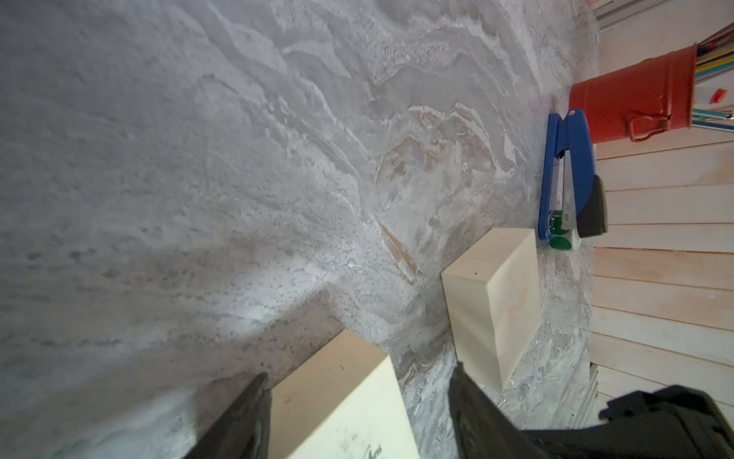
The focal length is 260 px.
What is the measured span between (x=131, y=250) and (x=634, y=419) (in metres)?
0.250

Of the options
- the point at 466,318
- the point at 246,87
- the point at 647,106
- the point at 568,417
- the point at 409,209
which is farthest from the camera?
the point at 568,417

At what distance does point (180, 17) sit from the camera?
0.306 ft

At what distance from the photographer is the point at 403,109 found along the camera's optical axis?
166 millimetres

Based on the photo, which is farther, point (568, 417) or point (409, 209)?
point (568, 417)

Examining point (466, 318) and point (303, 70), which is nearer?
point (303, 70)

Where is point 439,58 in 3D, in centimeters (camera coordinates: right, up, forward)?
(5.8, 12.0, 18.7)

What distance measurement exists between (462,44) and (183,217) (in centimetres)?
22.8

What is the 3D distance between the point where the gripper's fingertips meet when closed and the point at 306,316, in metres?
0.046

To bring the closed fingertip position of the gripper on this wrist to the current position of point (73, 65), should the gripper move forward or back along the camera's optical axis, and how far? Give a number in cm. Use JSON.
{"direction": "back", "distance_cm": 1.7}

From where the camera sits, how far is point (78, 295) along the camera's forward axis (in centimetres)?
8.1

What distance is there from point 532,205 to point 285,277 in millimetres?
315

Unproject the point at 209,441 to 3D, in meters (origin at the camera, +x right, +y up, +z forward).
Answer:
(-0.038, -0.049, 0.064)

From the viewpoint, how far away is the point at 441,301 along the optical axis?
0.203m

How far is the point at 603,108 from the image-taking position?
1.146 ft

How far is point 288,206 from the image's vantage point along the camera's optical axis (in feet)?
0.399

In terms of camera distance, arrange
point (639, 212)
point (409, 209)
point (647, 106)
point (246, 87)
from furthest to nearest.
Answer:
point (639, 212), point (647, 106), point (409, 209), point (246, 87)

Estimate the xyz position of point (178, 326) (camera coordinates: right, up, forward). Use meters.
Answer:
(-0.069, -0.033, 0.097)

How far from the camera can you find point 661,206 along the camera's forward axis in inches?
20.07

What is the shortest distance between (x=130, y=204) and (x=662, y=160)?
0.793 m

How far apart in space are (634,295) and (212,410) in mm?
804

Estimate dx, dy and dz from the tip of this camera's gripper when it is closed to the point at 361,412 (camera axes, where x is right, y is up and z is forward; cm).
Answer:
(0.0, -2.0, 1.4)

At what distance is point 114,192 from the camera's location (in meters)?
0.085

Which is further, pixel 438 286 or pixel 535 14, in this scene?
pixel 535 14

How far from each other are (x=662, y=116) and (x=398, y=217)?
400 millimetres

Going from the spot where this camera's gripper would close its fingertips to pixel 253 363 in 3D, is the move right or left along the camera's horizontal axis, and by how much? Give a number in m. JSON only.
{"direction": "left", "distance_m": 0.048}

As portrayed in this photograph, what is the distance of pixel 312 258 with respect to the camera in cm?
13.1
